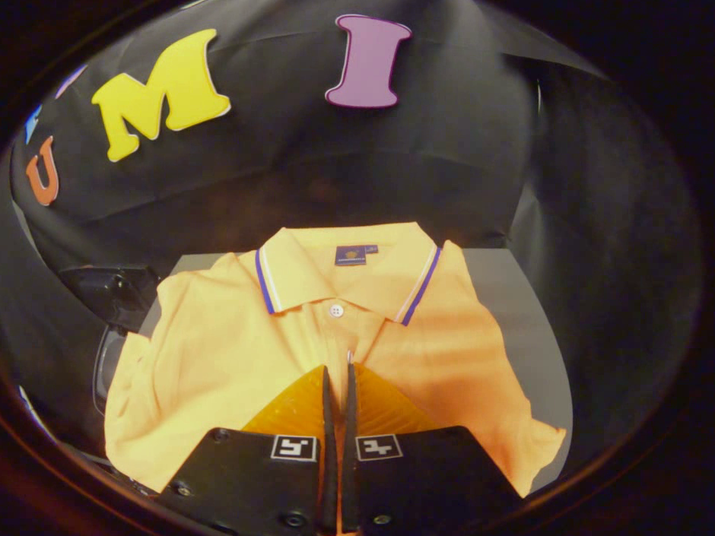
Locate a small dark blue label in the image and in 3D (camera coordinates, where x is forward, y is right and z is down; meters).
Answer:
[350,255], at (0.195, -0.006, -0.012)

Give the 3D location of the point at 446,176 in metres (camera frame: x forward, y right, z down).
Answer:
(0.480, 0.198, -0.232)

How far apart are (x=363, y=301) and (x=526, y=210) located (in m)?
0.481

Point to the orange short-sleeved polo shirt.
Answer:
(230, 360)

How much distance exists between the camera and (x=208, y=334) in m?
0.148

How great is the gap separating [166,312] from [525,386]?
28.2cm

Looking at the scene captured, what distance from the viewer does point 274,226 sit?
0.597 meters

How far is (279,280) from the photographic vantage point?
6.88 inches

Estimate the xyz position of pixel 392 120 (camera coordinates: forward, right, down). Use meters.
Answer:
(0.430, 0.080, -0.363)

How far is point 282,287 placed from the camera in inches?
6.70

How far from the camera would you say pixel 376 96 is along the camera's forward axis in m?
0.381

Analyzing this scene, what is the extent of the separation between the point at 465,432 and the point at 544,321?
0.147m

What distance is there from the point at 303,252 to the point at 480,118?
47.1cm

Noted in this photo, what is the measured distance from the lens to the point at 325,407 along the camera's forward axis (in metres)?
0.092

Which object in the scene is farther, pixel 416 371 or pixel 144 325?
pixel 144 325

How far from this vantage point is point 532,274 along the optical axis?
1.458 feet

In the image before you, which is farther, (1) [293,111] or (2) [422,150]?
(2) [422,150]

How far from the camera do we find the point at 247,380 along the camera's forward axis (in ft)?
0.409

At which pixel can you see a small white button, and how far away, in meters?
[336, 309], 0.156 meters

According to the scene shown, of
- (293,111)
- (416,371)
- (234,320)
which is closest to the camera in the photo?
(416,371)
